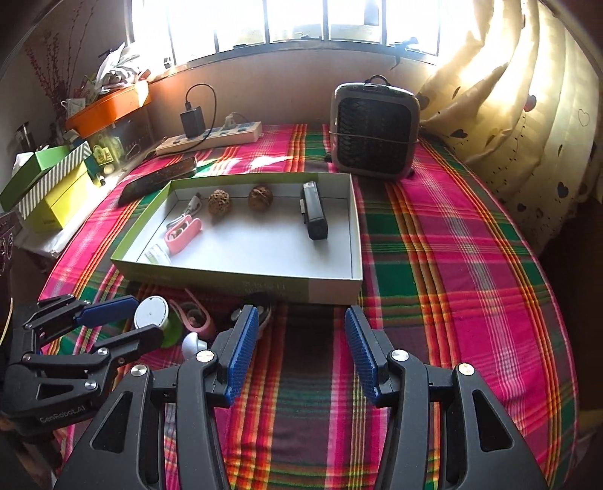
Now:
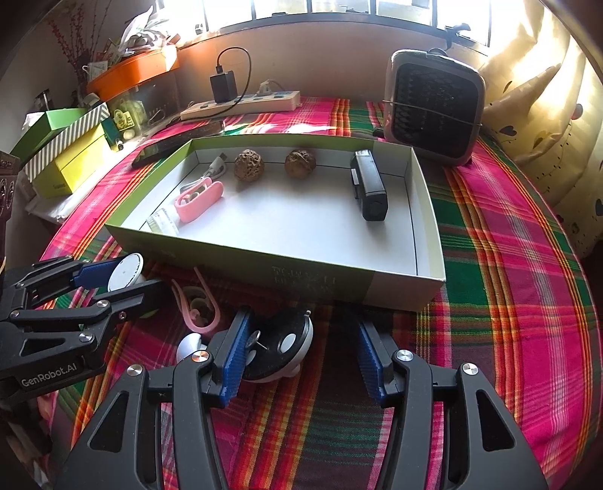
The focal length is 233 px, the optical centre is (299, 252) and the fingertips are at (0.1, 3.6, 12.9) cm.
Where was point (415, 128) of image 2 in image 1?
[356, 154]
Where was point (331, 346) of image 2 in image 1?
[289, 333]
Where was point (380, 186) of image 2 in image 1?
[320, 213]
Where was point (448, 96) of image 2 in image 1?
[384, 122]
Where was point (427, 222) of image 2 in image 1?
[356, 237]
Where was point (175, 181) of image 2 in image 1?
[161, 217]
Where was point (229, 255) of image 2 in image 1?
[210, 276]
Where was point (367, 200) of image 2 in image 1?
[311, 225]
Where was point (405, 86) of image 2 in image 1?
[346, 118]
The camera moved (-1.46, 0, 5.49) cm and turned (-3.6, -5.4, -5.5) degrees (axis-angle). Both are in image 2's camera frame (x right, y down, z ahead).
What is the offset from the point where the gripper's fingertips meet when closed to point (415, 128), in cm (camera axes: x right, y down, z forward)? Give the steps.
Same point in image 1: (356, 154)
Lens distortion: too large to triangulate
Estimated depth: about 20.9 cm
Right of the camera: about 12.8 cm
Down from the camera: about -13.8 cm
From the fingertips = (right, down, depth) - fingertips = (12.8, -13.8, 20.9) - (0.1, 3.6, 12.9) = (12.7, -17.4, 8.0) cm
Is that point where the fingertips would close? no
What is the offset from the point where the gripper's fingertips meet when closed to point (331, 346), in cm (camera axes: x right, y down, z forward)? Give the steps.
Same point in image 1: (289, 333)
Lens distortion: small
With the camera's turn undone = (289, 333) rotated by (3.6, 5.4, 5.5) degrees = (304, 317)
Shift in y = 317 - 346 = -29 px
Pixels from centre = 317 - 252 = 65 px
Depth = (focal length * move down - pixels from centre * move ahead) / shift = (233 * 0 - 65 * 5.49) / (-29) = (0 - 356.85) / (-29) = -356.85 / (-29) = 12.3 cm
Right of the camera: about 1.8 cm
Down from the camera: about 5.3 cm
From the fingertips = (right, down, depth) - fingertips = (1.8, 5.3, 12.3) - (0.1, 3.6, 12.9) = (1.7, 1.7, -0.6) cm
Is that point where the fingertips would close? maybe
